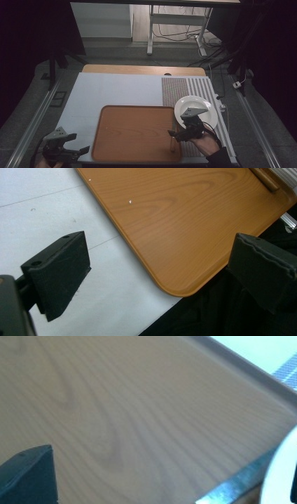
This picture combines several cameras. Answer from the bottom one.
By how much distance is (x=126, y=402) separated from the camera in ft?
0.753

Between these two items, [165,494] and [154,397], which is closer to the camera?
[165,494]

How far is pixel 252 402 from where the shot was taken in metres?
0.219

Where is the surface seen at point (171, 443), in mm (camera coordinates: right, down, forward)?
(18, 19, 205)

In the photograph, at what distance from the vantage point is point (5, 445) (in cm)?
21.6

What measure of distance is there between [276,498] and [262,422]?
0.261ft

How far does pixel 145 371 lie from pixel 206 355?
6.2cm

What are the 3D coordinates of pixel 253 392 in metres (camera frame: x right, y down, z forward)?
(0.093, -0.024, 0.224)

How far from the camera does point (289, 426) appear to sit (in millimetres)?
205

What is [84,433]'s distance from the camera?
8.48 inches

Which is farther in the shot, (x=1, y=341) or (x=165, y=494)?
(x=1, y=341)

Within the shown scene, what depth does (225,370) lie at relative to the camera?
24.0 centimetres

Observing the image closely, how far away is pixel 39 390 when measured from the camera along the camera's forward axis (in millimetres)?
246

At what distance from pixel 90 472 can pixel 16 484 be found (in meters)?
0.132

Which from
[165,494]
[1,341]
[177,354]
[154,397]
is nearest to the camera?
[165,494]

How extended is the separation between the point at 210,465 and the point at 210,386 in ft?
0.251

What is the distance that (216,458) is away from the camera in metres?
0.195

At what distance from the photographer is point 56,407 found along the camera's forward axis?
0.765ft

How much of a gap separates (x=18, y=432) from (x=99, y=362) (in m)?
0.102

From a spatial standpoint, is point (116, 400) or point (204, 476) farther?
point (116, 400)

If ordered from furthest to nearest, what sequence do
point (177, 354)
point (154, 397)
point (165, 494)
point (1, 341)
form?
point (1, 341)
point (177, 354)
point (154, 397)
point (165, 494)

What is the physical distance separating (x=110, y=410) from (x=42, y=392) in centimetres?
7.3

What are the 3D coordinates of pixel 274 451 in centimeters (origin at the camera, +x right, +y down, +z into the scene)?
(9.8, 2.4, 19.4)
